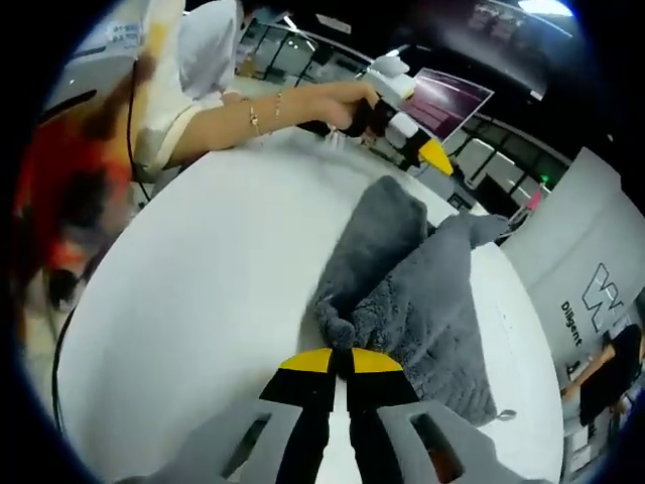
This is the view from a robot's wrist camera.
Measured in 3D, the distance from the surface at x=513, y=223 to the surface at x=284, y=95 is 2795 mm.
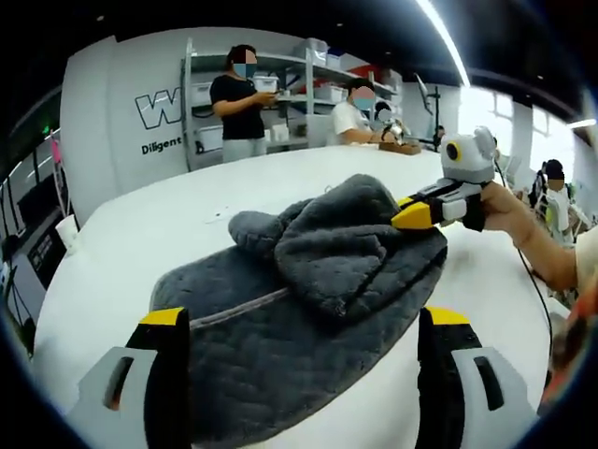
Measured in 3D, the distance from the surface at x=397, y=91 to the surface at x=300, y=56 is 2882 mm.
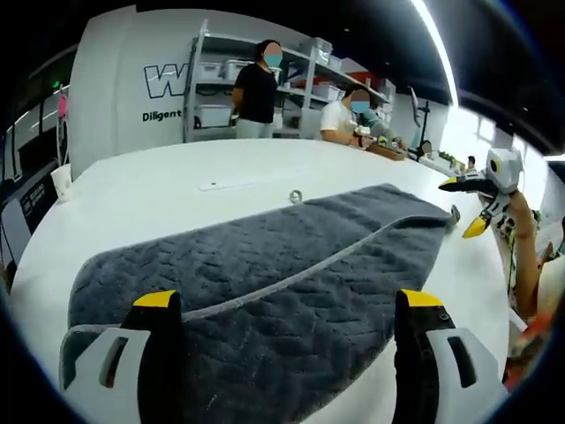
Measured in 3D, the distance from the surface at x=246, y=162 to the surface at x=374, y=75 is 5168 mm.
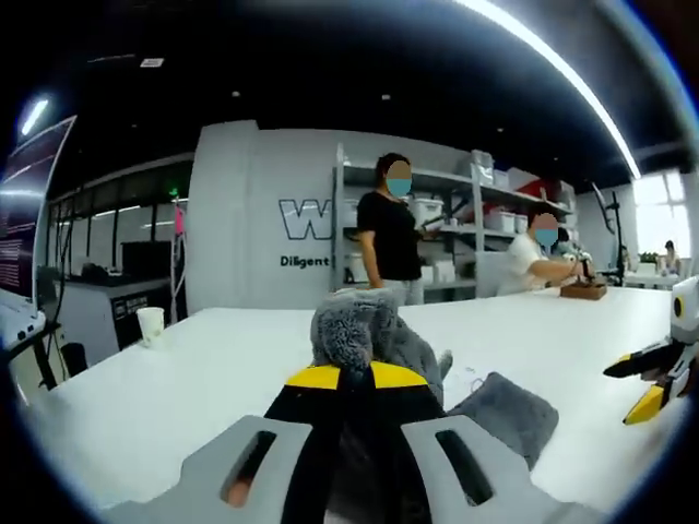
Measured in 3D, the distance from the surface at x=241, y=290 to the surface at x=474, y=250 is 2904 mm.
